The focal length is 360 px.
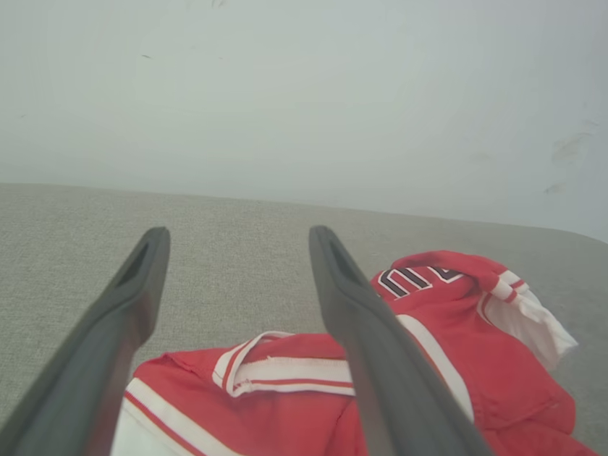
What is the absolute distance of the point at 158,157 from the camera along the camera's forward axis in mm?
611

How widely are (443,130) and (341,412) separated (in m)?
0.618

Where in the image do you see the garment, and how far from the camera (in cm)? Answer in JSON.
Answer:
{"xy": [297, 404], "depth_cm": 22.1}

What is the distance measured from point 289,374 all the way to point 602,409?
26.9cm

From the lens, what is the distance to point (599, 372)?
34.8cm

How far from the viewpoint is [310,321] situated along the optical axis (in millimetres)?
313

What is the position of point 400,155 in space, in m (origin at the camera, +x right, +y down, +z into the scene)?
(0.184, -0.141, 0.716)

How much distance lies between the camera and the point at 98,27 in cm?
49.1

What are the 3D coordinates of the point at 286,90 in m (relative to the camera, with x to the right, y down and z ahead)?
(-0.030, -0.238, 0.604)

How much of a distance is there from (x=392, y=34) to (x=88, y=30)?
492 mm

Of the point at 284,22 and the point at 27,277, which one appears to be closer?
the point at 27,277

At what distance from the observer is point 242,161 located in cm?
64.9

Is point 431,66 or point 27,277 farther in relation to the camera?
point 431,66

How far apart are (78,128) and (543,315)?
2.182 ft

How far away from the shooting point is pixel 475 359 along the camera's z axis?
0.254 meters

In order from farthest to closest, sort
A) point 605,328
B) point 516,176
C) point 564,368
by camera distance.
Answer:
point 516,176
point 605,328
point 564,368

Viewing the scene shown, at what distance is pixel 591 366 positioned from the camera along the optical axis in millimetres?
352

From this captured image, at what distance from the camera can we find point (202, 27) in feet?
1.726
